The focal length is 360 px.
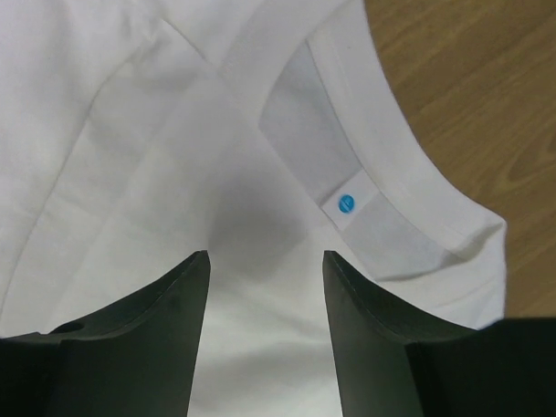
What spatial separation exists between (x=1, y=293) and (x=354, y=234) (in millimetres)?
162

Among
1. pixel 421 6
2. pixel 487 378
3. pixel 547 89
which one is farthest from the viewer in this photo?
pixel 547 89

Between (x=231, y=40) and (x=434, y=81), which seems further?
(x=434, y=81)

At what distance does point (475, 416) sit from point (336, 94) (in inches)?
5.44

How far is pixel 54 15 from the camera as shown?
128mm

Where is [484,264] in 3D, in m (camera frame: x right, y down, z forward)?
(0.119, 0.032, 0.205)

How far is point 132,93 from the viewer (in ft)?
0.461

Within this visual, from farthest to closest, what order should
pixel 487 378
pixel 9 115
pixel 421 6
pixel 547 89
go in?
pixel 547 89
pixel 421 6
pixel 9 115
pixel 487 378

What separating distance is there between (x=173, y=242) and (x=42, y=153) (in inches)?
2.46

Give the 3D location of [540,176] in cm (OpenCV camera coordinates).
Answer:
(14.4, -1.7, 19.4)

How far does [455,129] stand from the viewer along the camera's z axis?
0.572ft

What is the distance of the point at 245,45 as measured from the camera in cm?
14.4

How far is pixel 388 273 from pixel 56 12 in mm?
186

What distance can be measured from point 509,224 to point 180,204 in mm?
179

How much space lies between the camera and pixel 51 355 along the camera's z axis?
0.157 ft

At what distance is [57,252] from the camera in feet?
0.499

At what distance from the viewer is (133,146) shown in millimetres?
146

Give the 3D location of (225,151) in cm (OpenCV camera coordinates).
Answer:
(-2.2, -2.5, 15.5)

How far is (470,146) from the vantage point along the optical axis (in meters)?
0.179

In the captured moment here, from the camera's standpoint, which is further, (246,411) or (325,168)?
(246,411)

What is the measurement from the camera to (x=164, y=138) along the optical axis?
0.148 m

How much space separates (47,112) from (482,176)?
0.203 m
